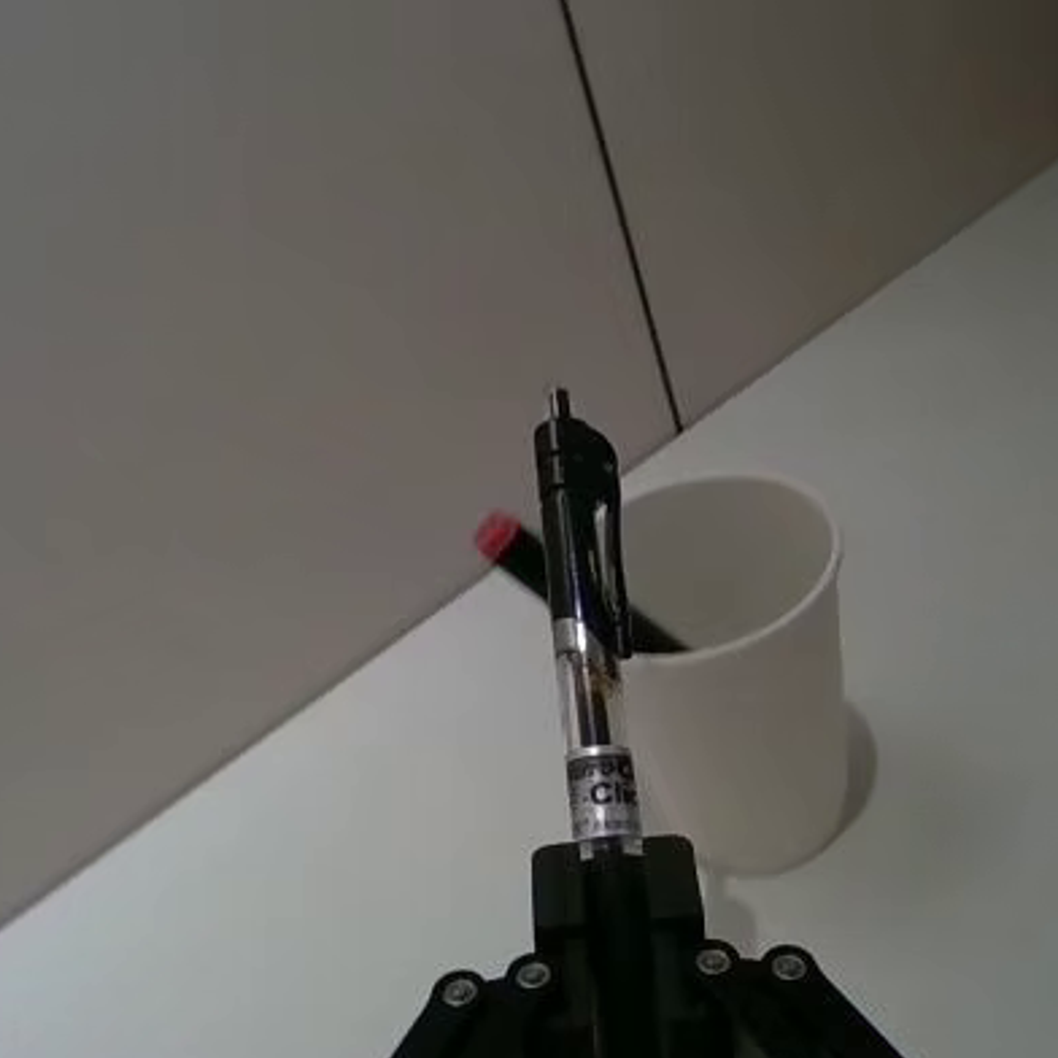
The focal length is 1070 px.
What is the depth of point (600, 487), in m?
0.188
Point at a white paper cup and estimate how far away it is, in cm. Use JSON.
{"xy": [735, 719], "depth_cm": 28.6}
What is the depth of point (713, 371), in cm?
56.7
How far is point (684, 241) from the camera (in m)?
0.526
